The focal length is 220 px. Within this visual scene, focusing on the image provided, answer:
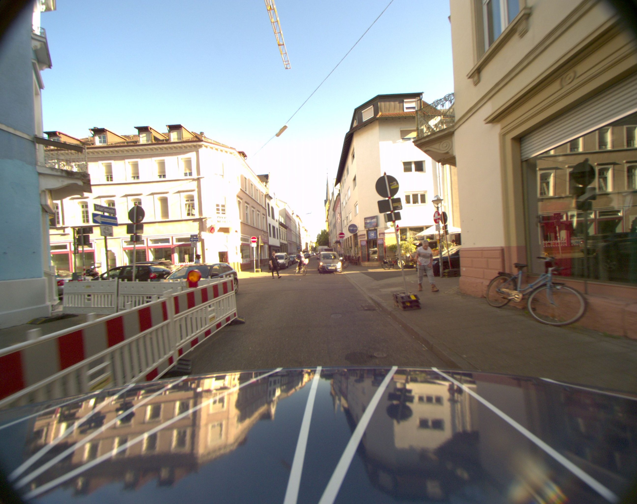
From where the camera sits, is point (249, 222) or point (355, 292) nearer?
point (355, 292)

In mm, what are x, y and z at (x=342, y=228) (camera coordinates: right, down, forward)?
(3823, -4346, 37541)

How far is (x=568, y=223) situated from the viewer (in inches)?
187

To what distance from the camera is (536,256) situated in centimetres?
444

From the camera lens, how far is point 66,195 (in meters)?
7.83

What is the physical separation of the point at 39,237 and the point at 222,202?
1483 cm

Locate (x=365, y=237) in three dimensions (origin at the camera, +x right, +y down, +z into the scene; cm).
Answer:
(428, -160, 2098)

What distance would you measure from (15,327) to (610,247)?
1270 centimetres

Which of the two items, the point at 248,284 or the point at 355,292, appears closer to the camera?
the point at 355,292

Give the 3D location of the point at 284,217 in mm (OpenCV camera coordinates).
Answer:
(-8686, -9136, 55546)

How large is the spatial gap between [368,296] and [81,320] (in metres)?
8.60

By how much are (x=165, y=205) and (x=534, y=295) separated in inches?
949

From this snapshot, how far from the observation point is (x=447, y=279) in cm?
991

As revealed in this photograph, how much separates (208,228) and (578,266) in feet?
69.8

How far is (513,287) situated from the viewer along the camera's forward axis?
174 inches

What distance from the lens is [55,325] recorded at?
6.20m

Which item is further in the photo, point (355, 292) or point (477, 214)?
point (355, 292)

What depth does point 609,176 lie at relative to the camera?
21.0 ft

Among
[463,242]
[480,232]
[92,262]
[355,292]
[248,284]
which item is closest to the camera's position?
[480,232]

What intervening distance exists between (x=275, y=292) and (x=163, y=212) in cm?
1640

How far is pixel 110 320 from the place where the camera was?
5899 mm

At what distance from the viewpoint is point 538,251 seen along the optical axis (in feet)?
14.8

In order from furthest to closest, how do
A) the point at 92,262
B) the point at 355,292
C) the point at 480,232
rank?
the point at 92,262 → the point at 355,292 → the point at 480,232
